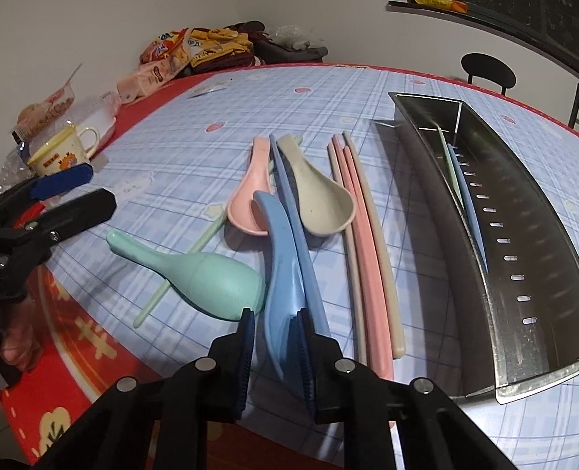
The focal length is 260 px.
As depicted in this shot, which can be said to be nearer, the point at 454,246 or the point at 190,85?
the point at 454,246

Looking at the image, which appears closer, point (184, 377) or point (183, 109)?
point (184, 377)

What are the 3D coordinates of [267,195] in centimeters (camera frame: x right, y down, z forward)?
(-1.5, -2.7, 17.8)

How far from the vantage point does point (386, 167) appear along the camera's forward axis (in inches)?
8.42

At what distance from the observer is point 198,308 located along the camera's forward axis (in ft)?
0.483

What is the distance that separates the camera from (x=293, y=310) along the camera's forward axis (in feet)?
0.408

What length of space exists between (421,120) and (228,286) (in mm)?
267

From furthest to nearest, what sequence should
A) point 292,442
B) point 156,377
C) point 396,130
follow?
point 396,130, point 156,377, point 292,442

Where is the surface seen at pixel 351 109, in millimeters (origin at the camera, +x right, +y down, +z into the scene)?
(82, -164, 307)

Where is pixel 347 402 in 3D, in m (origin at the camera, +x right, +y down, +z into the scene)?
(0.018, 0.048, 0.063)

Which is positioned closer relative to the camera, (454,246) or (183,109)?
(454,246)

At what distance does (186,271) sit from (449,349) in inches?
6.27

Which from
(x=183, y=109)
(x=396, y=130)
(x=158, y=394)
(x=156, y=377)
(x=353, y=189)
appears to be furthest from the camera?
(x=183, y=109)

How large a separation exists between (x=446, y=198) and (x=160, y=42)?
36.75 inches

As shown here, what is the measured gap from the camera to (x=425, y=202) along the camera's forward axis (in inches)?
7.10

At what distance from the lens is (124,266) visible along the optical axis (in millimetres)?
178

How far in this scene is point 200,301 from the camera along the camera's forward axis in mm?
143

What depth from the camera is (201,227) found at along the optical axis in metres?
0.194

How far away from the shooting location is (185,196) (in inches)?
8.82

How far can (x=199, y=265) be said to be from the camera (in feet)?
0.495

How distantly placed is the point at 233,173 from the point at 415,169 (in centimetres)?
16.4

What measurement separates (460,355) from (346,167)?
164 millimetres

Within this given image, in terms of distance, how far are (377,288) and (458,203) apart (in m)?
0.066
